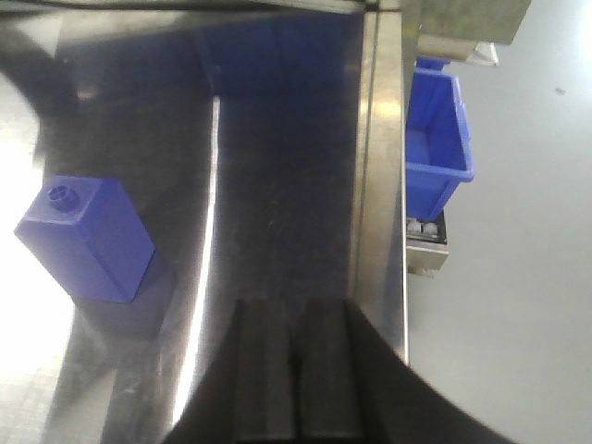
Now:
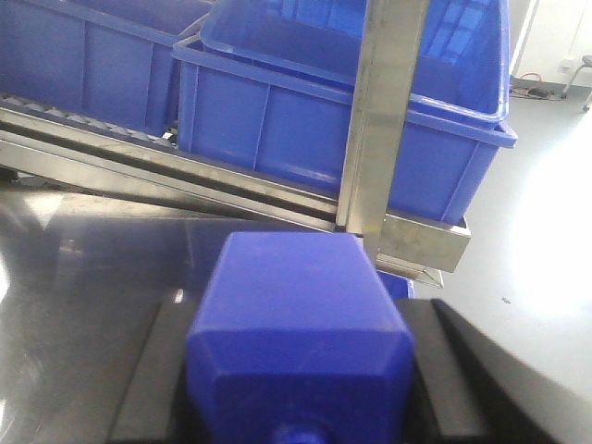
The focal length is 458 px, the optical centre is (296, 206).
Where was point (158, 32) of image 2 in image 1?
out of view
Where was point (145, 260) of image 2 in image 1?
[151, 71]
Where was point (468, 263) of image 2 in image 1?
[518, 55]
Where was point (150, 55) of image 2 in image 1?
out of view
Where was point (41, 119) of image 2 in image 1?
out of view
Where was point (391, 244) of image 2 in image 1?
[435, 20]
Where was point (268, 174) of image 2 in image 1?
out of view
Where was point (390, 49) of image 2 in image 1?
out of view
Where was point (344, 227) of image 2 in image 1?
[376, 3]
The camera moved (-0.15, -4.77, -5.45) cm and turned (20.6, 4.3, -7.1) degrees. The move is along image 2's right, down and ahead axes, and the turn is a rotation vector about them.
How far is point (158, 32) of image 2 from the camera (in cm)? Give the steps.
Same point in image 1: out of view, so can't triangulate
Depth ≈ 64.5 cm
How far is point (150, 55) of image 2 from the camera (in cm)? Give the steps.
Same point in image 1: out of view, so can't triangulate
Depth ≈ 66.5 cm
